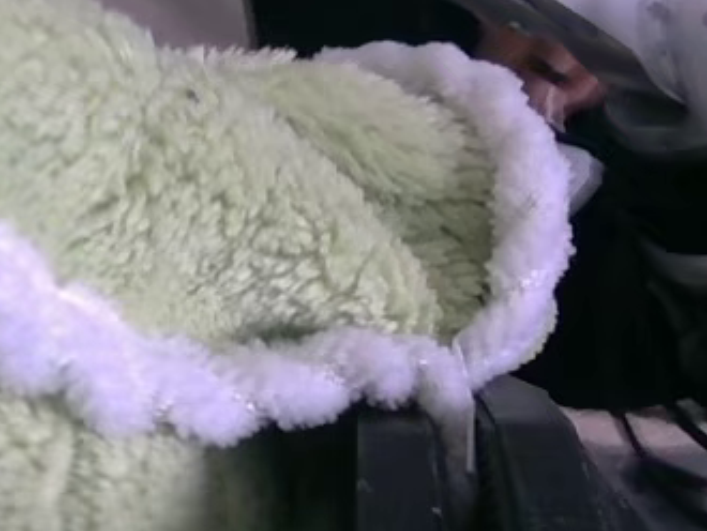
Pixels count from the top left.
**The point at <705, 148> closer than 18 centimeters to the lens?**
no

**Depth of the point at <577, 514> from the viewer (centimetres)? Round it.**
Approximately 7 centimeters.

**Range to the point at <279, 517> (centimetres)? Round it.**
8 centimeters from the camera.

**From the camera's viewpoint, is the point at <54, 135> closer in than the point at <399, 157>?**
yes

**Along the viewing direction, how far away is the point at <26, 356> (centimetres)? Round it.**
7 centimeters, roughly.

